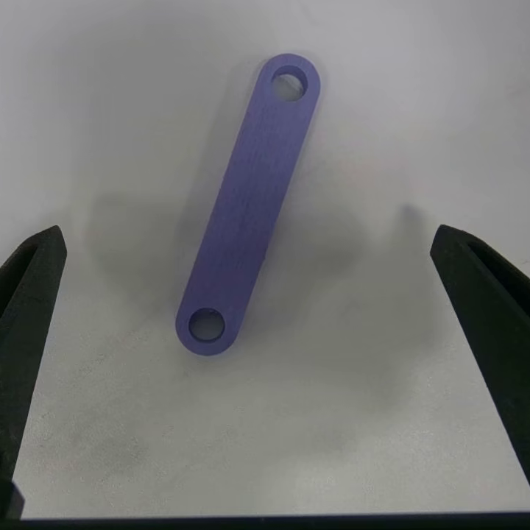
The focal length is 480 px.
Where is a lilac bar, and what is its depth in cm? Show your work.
Pixel: (250, 205)
Opposite edges: (197, 354), (299, 56)
Size in pixels = √((299 − 197)² + (354 − 56)²) = 315 px
Real size ≈ 9.0 cm
Depth = focal length × real size ÷ size in pixels = 480 × 9.0 ÷ 315 = 13.7 cm
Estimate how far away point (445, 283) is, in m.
0.116
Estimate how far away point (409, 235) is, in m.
0.143
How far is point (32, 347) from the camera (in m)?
0.098
